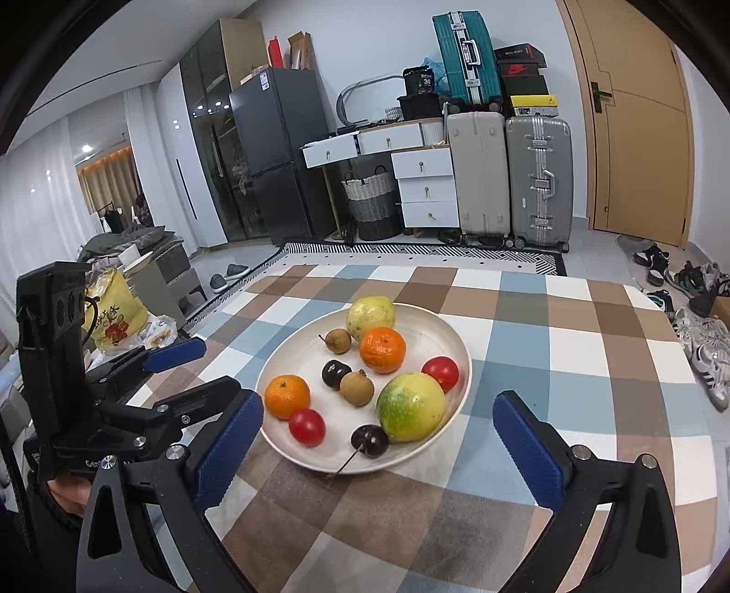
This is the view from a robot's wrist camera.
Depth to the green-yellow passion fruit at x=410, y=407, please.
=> 0.194 meters.
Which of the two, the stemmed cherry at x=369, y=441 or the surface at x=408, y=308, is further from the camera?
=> The surface at x=408, y=308.
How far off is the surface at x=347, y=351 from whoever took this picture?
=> 0.327 meters.
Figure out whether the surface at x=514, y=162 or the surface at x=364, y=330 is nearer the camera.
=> The surface at x=364, y=330.
